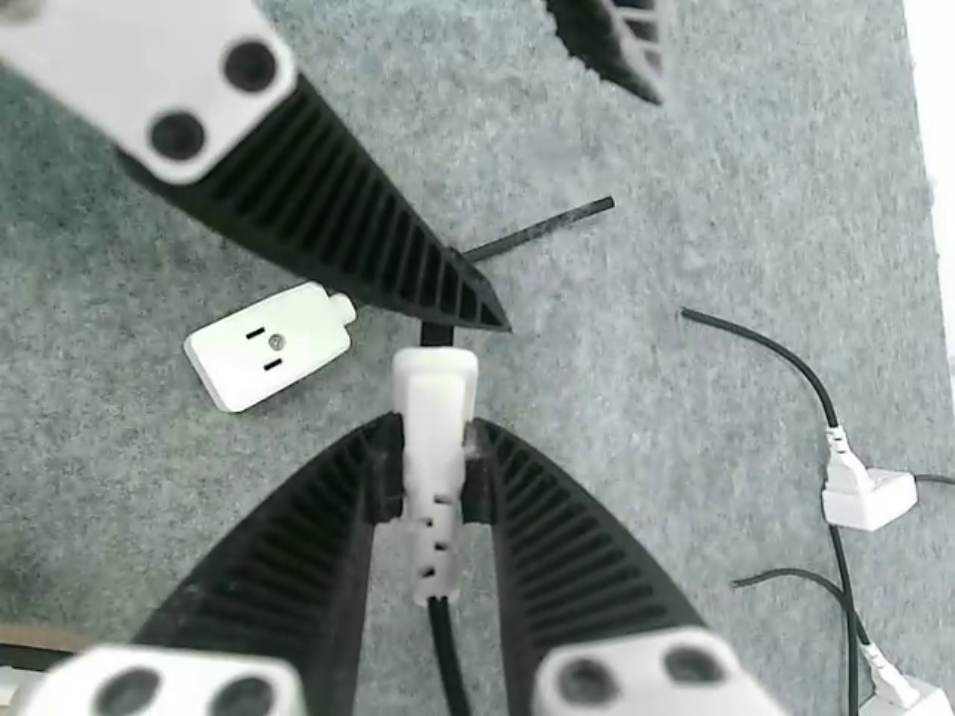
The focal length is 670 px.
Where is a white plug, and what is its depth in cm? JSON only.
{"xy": [246, 357], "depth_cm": 22.5}
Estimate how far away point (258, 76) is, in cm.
7.5
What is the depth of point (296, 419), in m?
0.25
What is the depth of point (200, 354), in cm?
22.0
